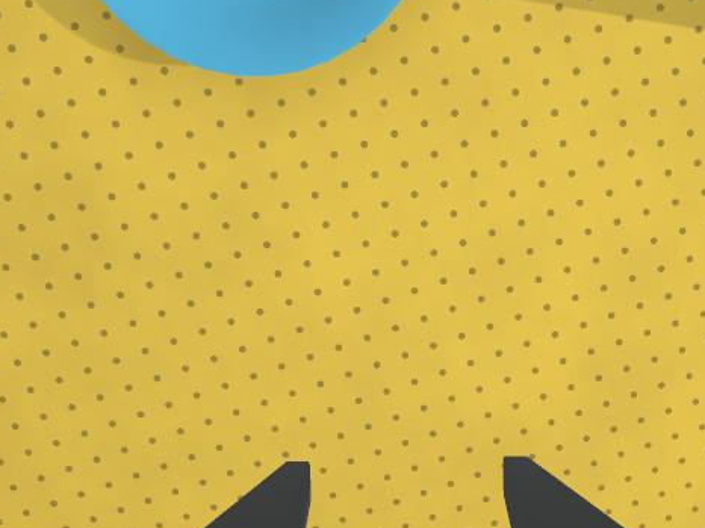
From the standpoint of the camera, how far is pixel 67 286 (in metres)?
0.35

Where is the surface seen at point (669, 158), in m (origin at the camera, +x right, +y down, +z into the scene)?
(0.148, -0.049, 0.333)

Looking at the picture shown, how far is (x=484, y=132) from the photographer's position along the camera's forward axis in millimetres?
333

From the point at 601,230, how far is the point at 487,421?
4.27 inches

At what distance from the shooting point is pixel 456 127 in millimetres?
333

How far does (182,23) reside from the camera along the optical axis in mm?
313

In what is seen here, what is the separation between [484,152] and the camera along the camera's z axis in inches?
13.17

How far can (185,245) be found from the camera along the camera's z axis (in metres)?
0.35

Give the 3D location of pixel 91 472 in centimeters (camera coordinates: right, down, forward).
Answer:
(-12.7, 10.3, 36.8)

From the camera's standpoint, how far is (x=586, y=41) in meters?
0.32

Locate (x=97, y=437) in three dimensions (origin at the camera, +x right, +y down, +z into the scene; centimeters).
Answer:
(-12.3, 8.5, 36.5)

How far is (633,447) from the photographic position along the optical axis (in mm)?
361

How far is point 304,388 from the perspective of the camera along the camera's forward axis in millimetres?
358
